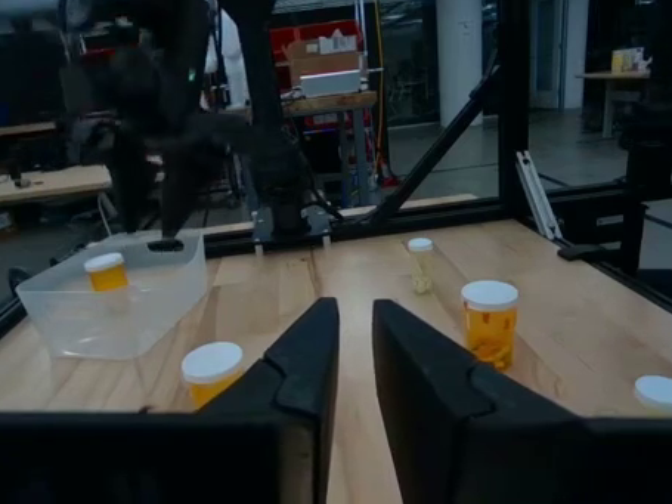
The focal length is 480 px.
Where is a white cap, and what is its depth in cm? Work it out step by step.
Location: (213, 362)
Endpoints: (182, 370), (240, 355)
Apparent size = sqrt((240 - 182)**2 + (370 - 355)**2) = 60 px
True size ~ 4.3 cm
Depth = focal length * true size / apparent size = 480 * 4.3 / 60 = 34.4 cm
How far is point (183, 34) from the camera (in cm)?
39.5
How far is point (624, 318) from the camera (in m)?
0.461
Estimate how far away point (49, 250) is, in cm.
395.6
